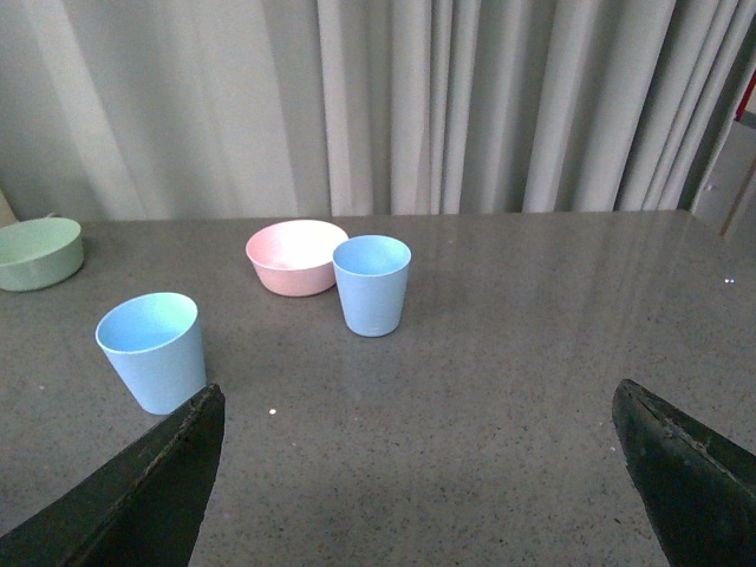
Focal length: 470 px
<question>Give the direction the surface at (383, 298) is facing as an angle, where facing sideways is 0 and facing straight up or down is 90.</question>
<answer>roughly 9°</answer>
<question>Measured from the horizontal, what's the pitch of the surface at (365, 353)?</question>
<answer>roughly 0°</answer>
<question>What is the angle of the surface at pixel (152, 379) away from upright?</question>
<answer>roughly 8°</answer>
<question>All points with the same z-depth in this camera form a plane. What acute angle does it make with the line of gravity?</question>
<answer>roughly 33°</answer>
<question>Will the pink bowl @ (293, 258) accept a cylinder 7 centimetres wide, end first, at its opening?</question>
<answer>yes</answer>
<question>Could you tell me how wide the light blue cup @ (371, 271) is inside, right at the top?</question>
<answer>roughly 7 centimetres</answer>
